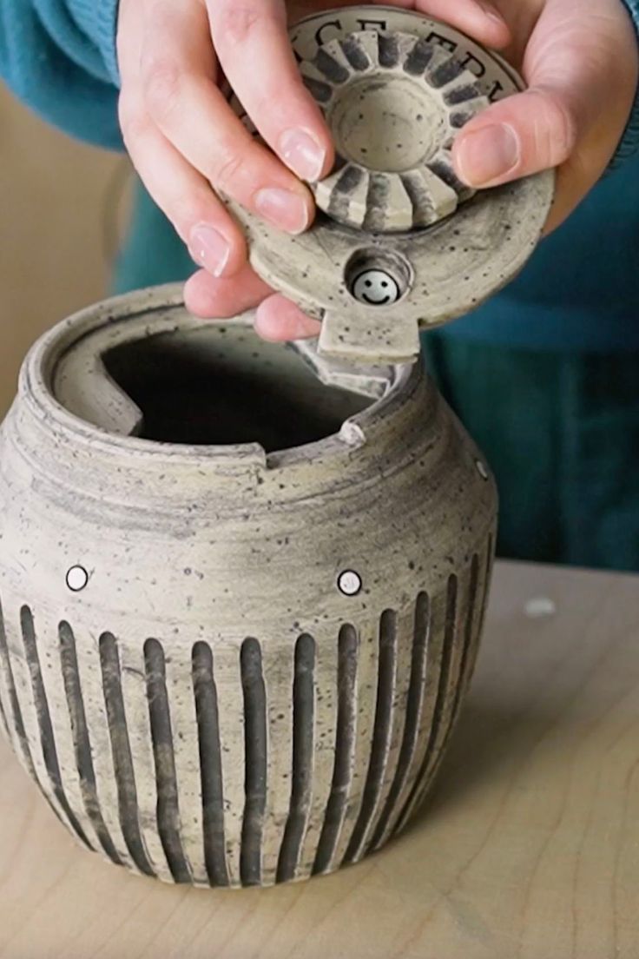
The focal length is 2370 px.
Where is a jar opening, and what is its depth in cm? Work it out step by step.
Position in the image: (226, 390)
Edge pixels: (105, 369), (368, 406)
Span in the image = sqrt((368 - 105)^2 + (406 - 369)^2) = 266 px
Real span ≈ 7.9 cm
Depth = focal length * real span / span in the image = 2370 * 7.9 / 266 = 70.4 cm
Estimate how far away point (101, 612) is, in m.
0.616
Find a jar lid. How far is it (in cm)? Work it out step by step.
Position in the image: (396, 186)
Edge pixels: (387, 361), (407, 10)
Span in the image = sqrt((407 - 387)^2 + (361 - 10)^2) = 352 px
Real span ≈ 9.0 cm
Depth = focal length * real span / span in the image = 2370 * 9.0 / 352 = 60.6 cm
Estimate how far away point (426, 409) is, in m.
0.653
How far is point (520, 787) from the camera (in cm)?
72.1
